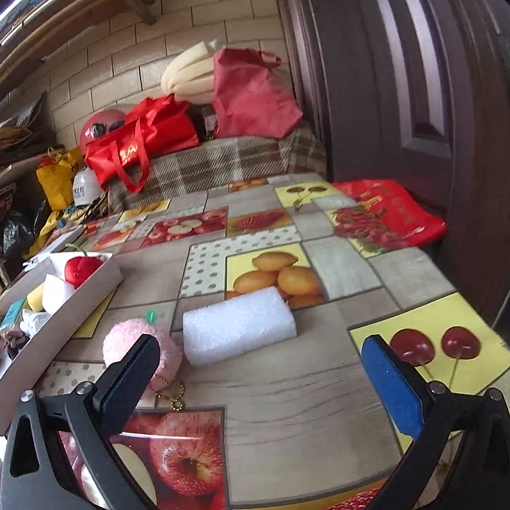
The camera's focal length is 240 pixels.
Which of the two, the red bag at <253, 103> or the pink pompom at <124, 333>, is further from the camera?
the red bag
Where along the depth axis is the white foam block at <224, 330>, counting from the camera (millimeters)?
approximately 182 millimeters
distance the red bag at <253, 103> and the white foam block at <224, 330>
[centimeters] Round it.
approximately 65 centimeters
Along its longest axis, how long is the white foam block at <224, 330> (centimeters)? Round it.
approximately 9 centimeters
